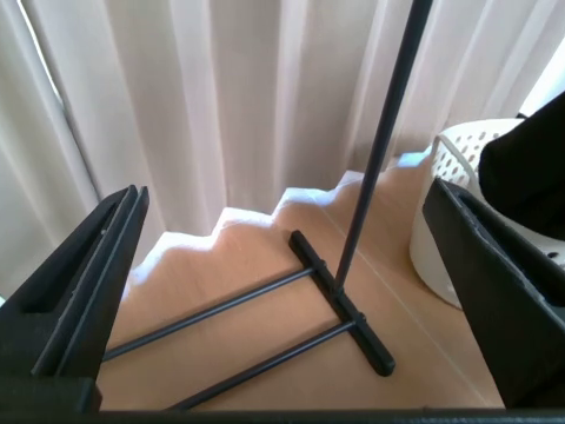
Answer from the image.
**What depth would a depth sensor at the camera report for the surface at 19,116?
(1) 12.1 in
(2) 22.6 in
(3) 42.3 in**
(2)

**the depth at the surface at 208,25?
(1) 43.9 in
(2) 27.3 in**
(2)

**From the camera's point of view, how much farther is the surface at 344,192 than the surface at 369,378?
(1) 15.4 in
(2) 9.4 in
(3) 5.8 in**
(1)

